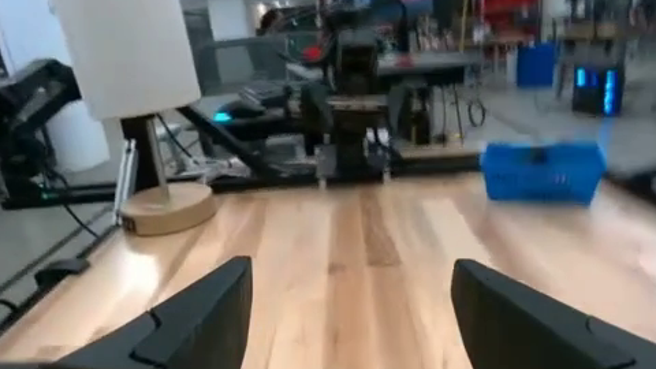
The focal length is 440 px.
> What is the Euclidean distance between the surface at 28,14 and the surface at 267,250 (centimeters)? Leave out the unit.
428
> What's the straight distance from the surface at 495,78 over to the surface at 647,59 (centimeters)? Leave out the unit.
167
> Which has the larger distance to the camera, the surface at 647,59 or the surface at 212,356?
surface at 647,59
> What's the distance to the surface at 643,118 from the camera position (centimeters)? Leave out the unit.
435
